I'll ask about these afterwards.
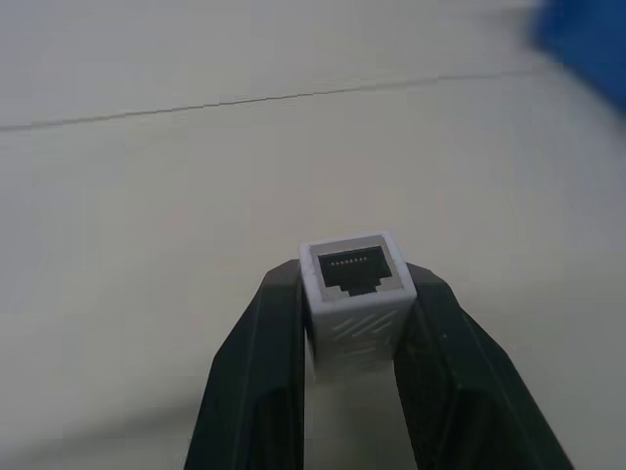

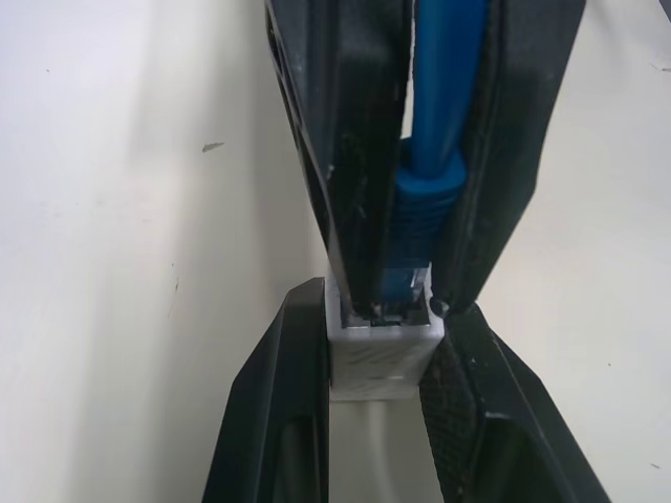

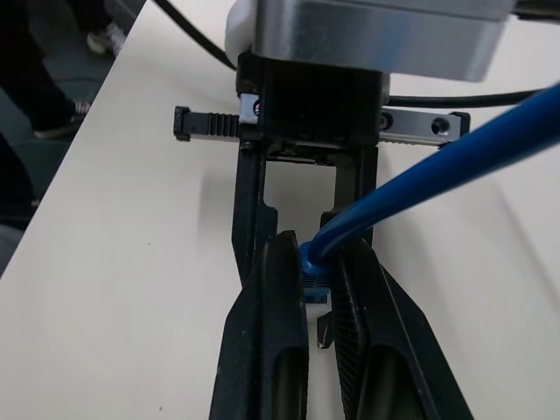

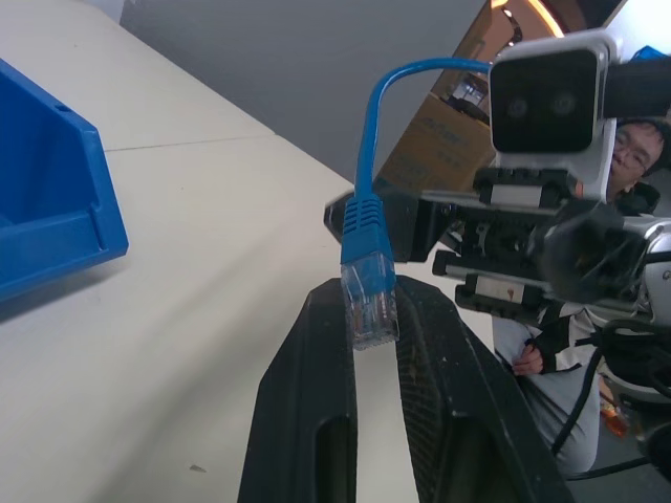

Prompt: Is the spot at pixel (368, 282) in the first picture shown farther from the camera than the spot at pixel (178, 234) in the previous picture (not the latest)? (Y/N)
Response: N

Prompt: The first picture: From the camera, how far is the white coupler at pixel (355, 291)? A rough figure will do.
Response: 7 cm

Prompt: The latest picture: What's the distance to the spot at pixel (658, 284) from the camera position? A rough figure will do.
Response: 20 cm

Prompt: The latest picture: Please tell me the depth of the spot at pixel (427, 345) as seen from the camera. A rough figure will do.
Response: 7 cm

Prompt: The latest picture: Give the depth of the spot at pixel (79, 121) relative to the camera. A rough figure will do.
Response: 20 cm

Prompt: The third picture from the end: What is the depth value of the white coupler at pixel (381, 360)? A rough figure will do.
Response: 8 cm

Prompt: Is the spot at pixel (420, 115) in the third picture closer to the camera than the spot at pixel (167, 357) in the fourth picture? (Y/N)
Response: Y

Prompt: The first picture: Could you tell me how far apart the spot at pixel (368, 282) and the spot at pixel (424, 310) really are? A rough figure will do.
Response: 1 cm

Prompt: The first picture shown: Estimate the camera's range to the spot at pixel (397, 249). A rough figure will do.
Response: 8 cm

